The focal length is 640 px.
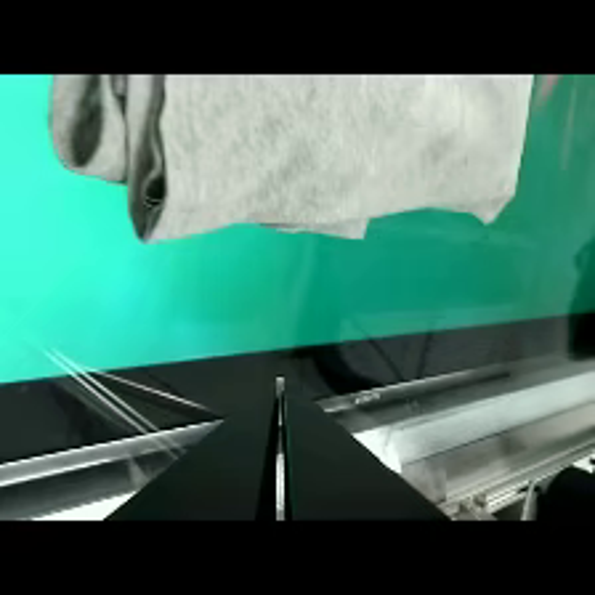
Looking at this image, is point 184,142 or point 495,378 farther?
point 495,378

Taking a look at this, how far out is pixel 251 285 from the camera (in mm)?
389

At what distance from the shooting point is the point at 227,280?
1.234ft

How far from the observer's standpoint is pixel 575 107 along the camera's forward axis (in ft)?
1.846

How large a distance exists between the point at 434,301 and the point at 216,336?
0.679ft

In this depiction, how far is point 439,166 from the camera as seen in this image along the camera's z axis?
1.312ft

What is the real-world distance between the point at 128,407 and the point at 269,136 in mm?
167

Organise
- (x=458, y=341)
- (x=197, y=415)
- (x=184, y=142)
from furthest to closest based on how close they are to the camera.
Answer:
(x=458, y=341) → (x=197, y=415) → (x=184, y=142)

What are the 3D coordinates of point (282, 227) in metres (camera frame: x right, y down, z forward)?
(0.003, -0.047, 0.370)

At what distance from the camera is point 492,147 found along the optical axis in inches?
16.80

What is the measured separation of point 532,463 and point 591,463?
4.55 inches

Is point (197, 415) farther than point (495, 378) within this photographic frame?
No

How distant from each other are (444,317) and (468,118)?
0.178 metres

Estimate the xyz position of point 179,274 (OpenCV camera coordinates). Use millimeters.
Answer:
(-54, -18, 355)

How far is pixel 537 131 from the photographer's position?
21.12 inches

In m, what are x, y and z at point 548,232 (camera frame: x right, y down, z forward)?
(0.252, -0.070, 0.593)

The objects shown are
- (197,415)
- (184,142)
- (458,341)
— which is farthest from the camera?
(458,341)

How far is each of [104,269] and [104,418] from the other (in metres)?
0.084

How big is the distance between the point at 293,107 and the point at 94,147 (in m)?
0.100

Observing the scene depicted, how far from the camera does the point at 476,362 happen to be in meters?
0.574

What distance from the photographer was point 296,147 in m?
0.324

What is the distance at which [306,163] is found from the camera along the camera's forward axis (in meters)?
0.332

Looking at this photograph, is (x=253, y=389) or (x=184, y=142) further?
(x=253, y=389)
